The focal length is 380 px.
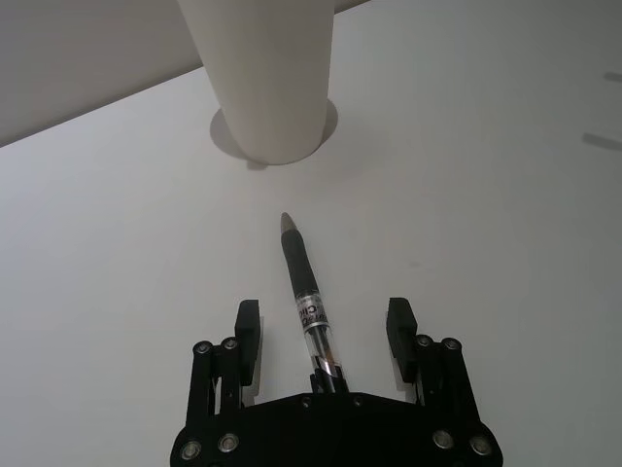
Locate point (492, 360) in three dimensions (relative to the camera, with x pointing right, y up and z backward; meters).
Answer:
(0.078, -0.054, -0.163)

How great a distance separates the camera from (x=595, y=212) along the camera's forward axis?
0.209m

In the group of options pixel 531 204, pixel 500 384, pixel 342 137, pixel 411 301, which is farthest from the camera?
pixel 342 137

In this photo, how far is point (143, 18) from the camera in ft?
0.966

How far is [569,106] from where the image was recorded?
0.270m

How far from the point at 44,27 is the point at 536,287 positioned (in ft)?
1.140

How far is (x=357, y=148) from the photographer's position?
25.5cm

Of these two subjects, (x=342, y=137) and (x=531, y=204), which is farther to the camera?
(x=342, y=137)

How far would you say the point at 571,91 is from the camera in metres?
0.280

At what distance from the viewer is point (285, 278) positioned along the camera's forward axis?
0.644 feet

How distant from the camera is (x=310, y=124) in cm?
23.1

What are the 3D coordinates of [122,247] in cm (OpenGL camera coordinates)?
(-10.6, -0.7, -21.6)

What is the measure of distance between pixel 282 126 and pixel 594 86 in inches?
9.54

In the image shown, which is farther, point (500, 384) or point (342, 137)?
point (342, 137)

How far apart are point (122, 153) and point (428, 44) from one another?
27.0 cm

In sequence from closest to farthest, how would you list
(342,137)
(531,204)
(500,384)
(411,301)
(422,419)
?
1. (422,419)
2. (500,384)
3. (411,301)
4. (531,204)
5. (342,137)

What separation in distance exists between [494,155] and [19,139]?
0.349m

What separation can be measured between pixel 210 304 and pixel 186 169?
10.5cm

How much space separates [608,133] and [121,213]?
31.6 cm

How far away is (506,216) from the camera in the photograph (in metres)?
0.211

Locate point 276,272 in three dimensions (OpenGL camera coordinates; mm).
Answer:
(-17, -19, -199)

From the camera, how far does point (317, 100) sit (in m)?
0.221

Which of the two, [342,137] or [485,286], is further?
[342,137]
